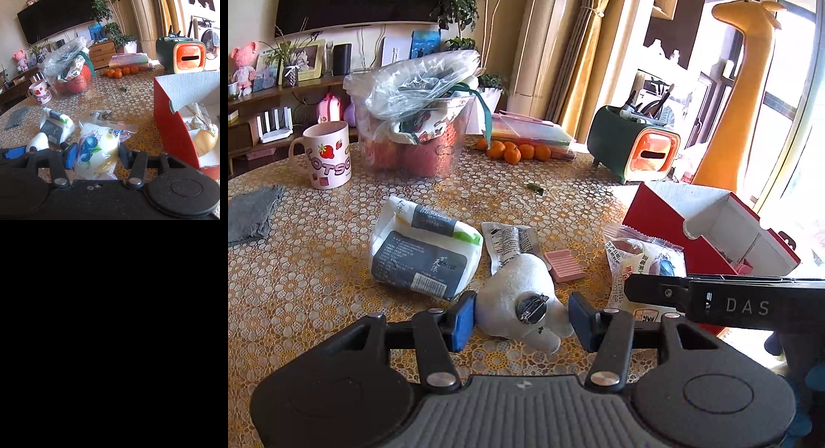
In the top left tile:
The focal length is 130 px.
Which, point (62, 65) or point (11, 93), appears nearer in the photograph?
point (62, 65)

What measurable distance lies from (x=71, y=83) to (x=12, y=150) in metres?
0.359

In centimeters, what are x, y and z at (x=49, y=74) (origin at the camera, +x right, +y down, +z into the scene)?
(-23.4, -14.2, 44.3)

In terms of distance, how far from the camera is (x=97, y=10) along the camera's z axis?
49.19 inches

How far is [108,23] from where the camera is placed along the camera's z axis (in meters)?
1.503

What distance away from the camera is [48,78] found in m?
0.457

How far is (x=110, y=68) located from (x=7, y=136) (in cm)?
55.7

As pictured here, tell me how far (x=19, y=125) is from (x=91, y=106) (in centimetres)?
33.0

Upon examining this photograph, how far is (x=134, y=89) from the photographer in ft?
1.433

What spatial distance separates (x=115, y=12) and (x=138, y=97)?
164.5 cm

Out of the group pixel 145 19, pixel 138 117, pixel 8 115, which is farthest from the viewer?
pixel 145 19

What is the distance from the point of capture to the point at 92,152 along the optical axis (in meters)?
0.120

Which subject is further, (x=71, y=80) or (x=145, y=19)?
(x=145, y=19)

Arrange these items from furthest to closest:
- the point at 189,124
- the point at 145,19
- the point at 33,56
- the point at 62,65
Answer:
the point at 33,56, the point at 145,19, the point at 62,65, the point at 189,124

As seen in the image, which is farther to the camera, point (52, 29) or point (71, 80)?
point (52, 29)

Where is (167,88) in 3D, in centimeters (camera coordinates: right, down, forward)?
(13.2, -5.0, 26.6)

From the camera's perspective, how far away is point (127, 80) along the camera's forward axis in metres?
0.505

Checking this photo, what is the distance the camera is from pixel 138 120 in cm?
32.0

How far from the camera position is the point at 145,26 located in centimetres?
136.4

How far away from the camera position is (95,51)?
1558 millimetres

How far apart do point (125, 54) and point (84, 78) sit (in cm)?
26.4

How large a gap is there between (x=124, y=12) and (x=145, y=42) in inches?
21.37

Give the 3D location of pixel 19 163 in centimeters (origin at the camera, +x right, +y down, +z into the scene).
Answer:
(-5.9, 3.5, 6.2)
